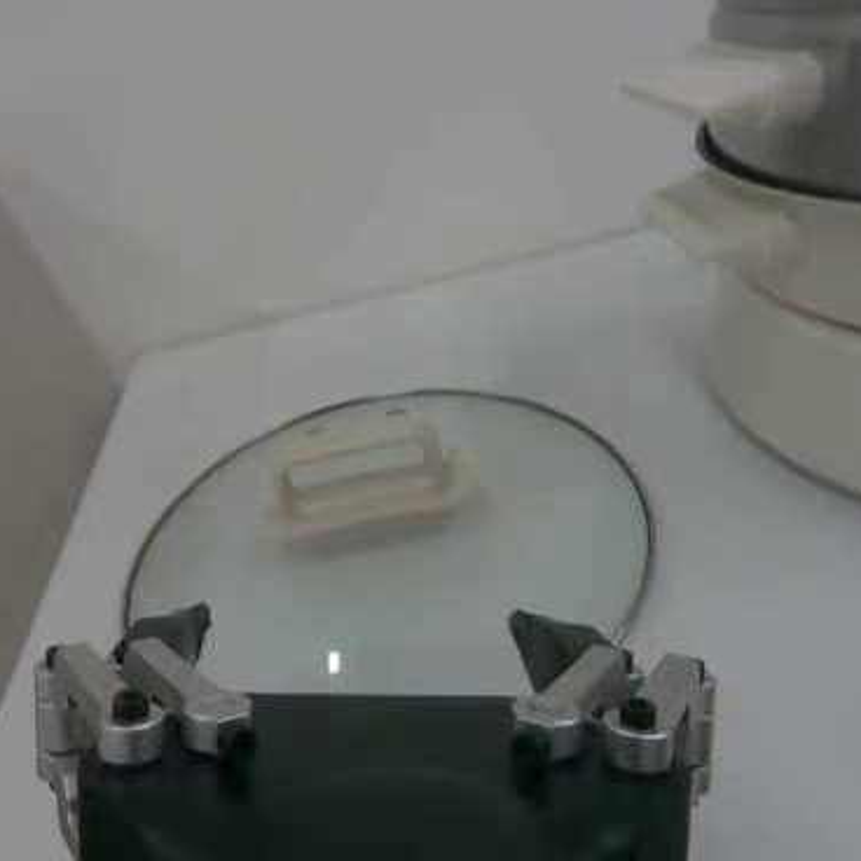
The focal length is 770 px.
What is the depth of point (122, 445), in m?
0.573
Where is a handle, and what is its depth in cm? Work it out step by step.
Pixel: (733, 232)
Opposite edges: (706, 261), (743, 193)
Size in the image = √((743 - 706)² + (261 - 193)²) = 77 px
Actual size ≈ 3.5 cm
Depth = focal length × actual size / size in the image = 770 × 3.5 / 77 = 35.0 cm
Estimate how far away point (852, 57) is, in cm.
26.3
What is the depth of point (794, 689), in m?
0.293
